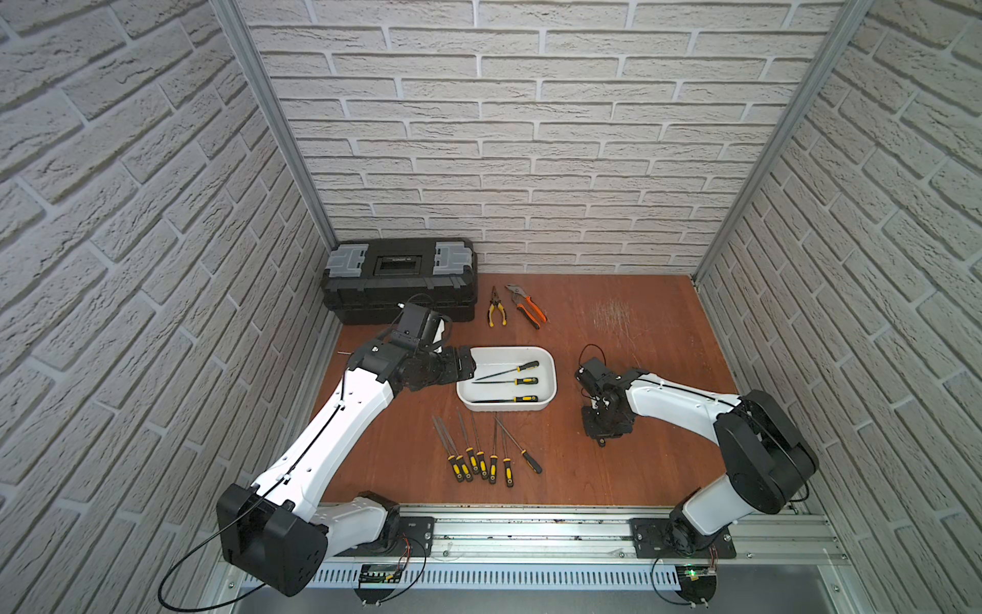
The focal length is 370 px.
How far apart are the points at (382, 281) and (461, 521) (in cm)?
60.3
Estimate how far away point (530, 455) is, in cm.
86.1
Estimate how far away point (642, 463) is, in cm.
85.7
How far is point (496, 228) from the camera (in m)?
1.134
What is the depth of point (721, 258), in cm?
116.1
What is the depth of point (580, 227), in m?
1.133
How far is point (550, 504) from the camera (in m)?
0.808
